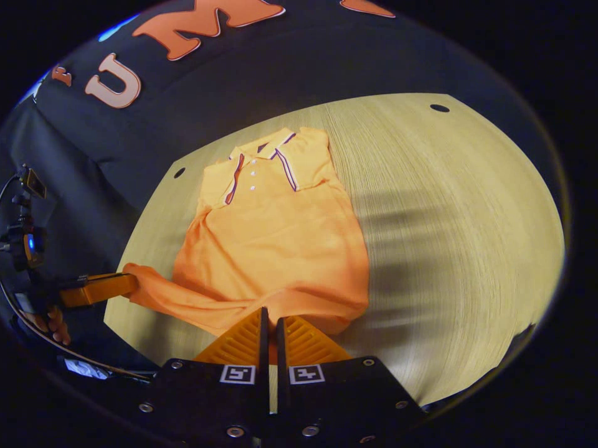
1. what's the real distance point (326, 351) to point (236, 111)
About 26.6 inches
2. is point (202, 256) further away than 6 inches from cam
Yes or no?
Yes
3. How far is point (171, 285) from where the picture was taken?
About 7.3 inches
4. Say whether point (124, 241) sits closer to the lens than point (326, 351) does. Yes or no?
No
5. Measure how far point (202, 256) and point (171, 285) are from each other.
About 3.5 inches
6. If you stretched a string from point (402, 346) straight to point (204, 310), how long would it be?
About 8.0 inches
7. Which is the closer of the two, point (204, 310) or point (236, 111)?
Point (204, 310)
